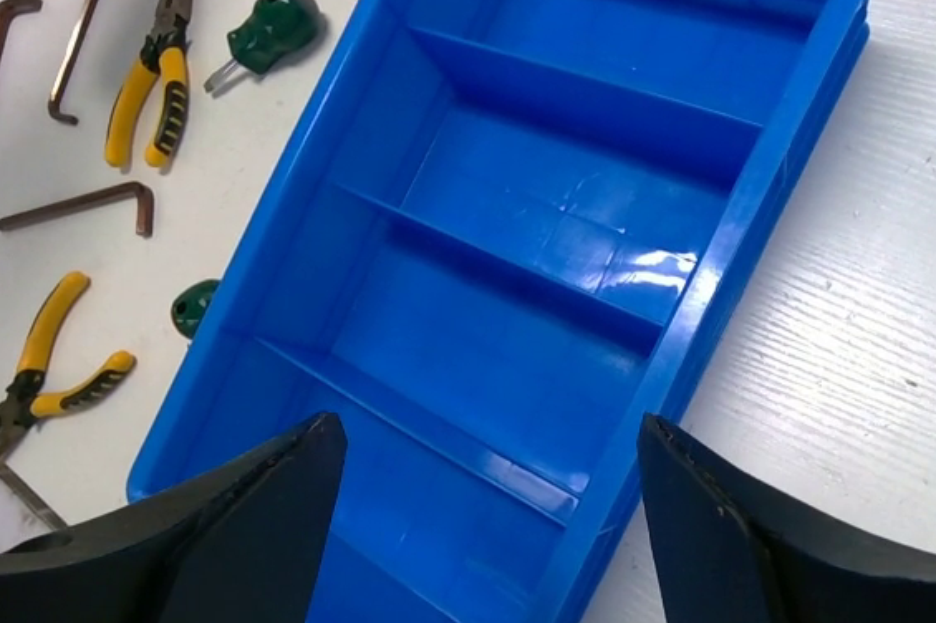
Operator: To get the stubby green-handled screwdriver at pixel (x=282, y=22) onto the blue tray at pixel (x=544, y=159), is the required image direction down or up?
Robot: down
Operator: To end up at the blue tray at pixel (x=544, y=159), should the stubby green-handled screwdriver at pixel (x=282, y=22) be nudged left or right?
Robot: right
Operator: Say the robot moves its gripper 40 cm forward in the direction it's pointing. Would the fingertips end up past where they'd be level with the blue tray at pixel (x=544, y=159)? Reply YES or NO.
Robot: YES
